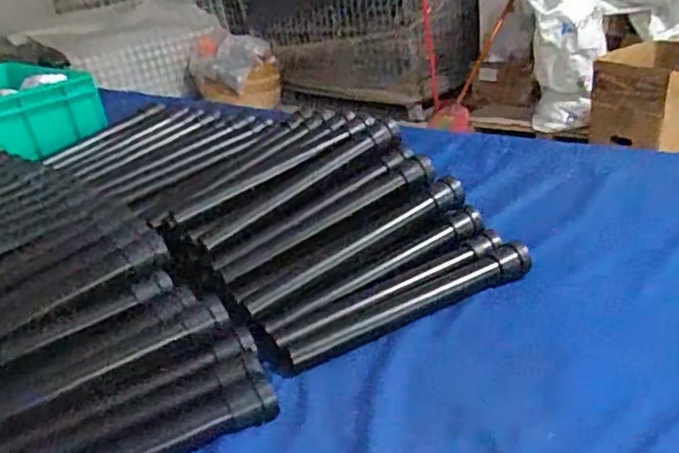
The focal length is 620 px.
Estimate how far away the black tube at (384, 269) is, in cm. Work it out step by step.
Endpoints: (264, 327), (479, 215)
True size ≈ 23.1 cm
Size in pixels = √((479 − 264)² + (327 − 215)²) = 242 px
Distance from the camera = focal length × true size ÷ size in pixels = 620 × 23.1 ÷ 242 = 59.2 cm
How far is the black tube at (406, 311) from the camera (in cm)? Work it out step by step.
Endpoints: (285, 365), (529, 252)
True size ≈ 23.9 cm
Size in pixels = √((529 − 285)² + (365 − 252)²) = 269 px
Distance from the camera = focal length × true size ÷ size in pixels = 620 × 23.9 ÷ 269 = 55.1 cm
